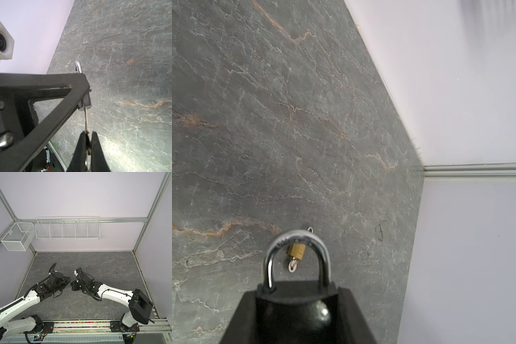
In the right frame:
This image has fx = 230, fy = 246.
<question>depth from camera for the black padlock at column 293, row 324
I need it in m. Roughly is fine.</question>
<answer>0.08 meters</answer>
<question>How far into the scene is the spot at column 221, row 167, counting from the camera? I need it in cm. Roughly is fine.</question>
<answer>23 centimeters</answer>
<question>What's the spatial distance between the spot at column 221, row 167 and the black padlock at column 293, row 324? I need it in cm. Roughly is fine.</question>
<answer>20 centimeters</answer>
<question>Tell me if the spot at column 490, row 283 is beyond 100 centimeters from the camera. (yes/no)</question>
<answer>no</answer>
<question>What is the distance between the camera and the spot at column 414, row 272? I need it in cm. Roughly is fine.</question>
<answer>74 centimeters</answer>
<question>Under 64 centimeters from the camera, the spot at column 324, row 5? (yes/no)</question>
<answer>yes</answer>
